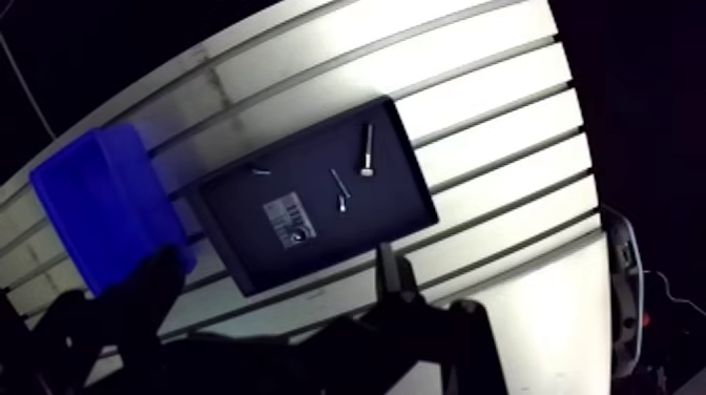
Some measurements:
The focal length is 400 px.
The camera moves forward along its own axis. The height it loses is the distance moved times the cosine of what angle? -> 19 deg
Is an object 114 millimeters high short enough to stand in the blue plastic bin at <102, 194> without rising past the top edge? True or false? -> false
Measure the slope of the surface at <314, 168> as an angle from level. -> 1 deg
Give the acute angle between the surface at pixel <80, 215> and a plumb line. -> 2 deg
